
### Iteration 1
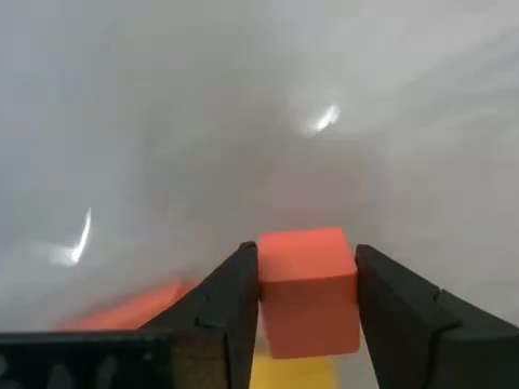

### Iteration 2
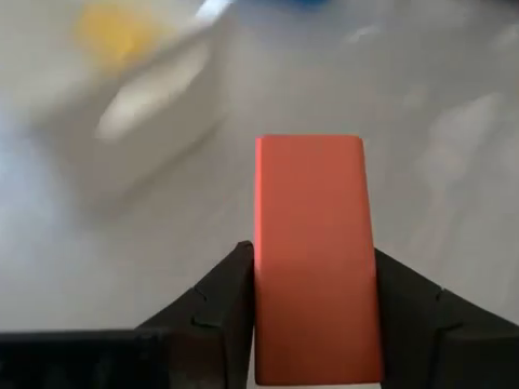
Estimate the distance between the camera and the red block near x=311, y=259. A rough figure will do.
84 mm
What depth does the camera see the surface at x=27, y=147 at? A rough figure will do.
224 mm
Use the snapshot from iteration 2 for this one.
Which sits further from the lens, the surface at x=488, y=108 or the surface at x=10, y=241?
the surface at x=488, y=108
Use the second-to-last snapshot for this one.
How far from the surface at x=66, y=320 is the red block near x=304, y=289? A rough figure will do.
109 mm
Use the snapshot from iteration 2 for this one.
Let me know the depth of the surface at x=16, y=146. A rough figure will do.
224 mm
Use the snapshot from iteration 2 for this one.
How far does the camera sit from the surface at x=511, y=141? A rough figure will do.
258 mm
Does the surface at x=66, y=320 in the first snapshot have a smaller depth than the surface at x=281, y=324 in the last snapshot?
no
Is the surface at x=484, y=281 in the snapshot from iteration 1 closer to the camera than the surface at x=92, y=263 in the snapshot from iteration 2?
yes
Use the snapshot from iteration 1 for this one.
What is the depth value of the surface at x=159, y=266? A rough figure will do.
143 mm
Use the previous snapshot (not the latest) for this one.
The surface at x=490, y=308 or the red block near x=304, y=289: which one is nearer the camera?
the red block near x=304, y=289
